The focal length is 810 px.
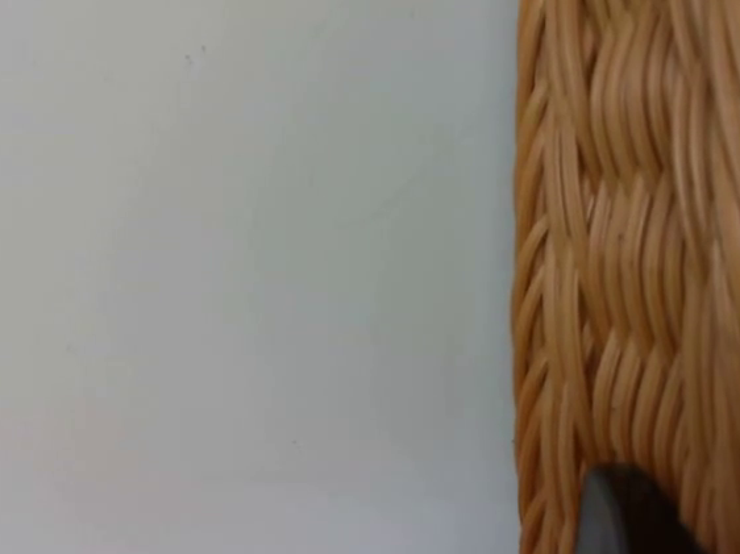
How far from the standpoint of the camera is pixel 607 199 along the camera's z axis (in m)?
0.117

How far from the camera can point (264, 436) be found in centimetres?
23.9

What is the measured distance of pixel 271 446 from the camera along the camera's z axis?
0.240 m

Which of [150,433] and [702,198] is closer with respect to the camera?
[702,198]

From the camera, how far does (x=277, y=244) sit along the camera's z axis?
0.241 metres

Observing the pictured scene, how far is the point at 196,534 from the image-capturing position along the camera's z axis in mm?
230

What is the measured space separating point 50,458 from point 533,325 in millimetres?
139

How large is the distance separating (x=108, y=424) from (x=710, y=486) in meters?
0.165

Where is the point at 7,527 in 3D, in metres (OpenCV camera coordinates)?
(-0.092, 0.064, 0.207)

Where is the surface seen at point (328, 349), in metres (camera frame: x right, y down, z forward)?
(-0.013, 0.022, 0.250)

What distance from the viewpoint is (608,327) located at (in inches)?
4.61

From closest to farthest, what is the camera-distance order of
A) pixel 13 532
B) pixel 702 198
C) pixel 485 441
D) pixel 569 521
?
pixel 702 198
pixel 569 521
pixel 13 532
pixel 485 441

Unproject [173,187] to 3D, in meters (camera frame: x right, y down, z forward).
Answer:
(-0.055, -0.025, 0.226)

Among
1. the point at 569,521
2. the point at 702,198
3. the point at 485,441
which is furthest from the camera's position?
the point at 485,441

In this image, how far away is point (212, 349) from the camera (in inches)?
9.15

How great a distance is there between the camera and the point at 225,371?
0.768 feet

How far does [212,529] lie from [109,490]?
3.2 cm

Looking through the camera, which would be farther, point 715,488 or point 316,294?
point 316,294

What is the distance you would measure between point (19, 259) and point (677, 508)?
0.170 metres

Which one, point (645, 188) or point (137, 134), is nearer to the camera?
point (645, 188)

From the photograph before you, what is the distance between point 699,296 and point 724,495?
0.077ft

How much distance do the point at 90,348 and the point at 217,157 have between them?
6.3cm

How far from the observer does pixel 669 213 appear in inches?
4.21
